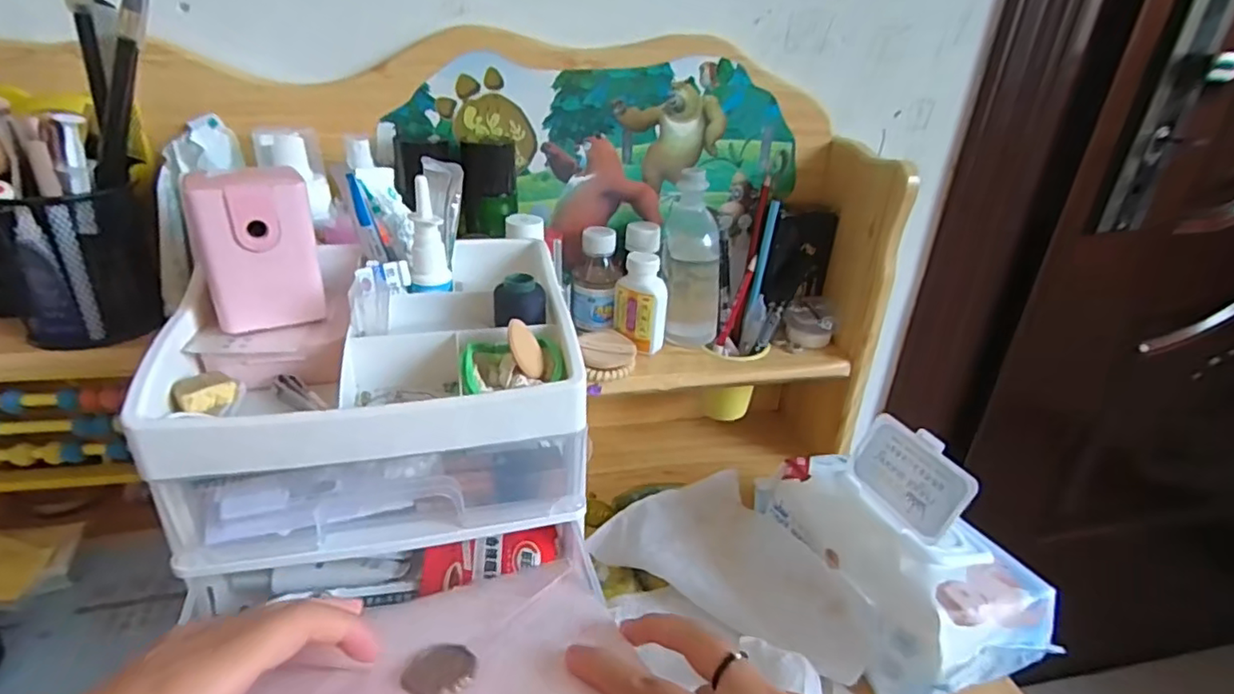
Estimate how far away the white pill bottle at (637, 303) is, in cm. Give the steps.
Opposite edges: (650, 253), (641, 353)
Actual span: about 8.8 cm
Apparent span = sqrt((650 - 641)^2 + (353 - 253)^2) = 100 px
Focal length: about 620 px
Depth = focal length * actual span / apparent span = 620 * 8.8 / 100 = 54.6 cm
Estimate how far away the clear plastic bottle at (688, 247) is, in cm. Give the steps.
Opposite edges: (691, 168), (691, 347)
Actual span: about 15.8 cm
Apparent span = 347 - 168 = 179 px
Depth = focal length * actual span / apparent span = 620 * 15.8 / 179 = 54.7 cm
